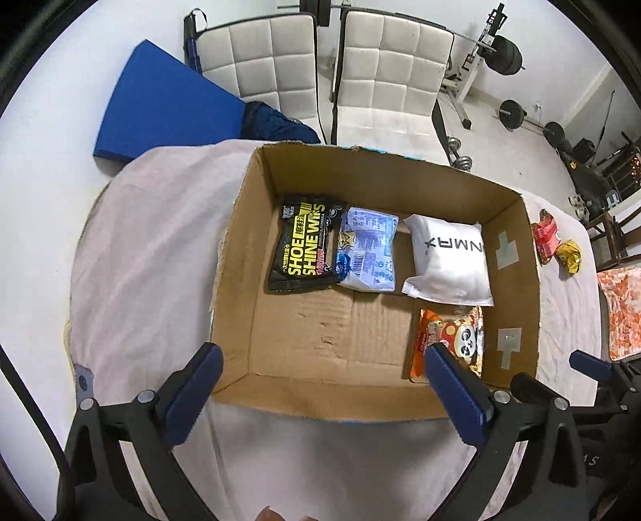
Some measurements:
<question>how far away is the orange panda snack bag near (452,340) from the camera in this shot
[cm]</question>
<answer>That's 23.2 centimeters.</answer>
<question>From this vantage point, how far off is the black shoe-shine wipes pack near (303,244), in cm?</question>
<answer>The depth is 29.1 centimeters.</answer>
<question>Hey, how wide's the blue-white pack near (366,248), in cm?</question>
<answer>About 6.7 centimeters across.</answer>
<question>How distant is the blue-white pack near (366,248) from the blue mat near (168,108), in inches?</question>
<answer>Somewhere around 21.0 inches.</answer>
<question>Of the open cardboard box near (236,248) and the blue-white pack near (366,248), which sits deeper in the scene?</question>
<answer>The blue-white pack, by depth.</answer>
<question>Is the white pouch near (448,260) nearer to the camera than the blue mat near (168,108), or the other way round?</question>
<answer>The white pouch is nearer.</answer>
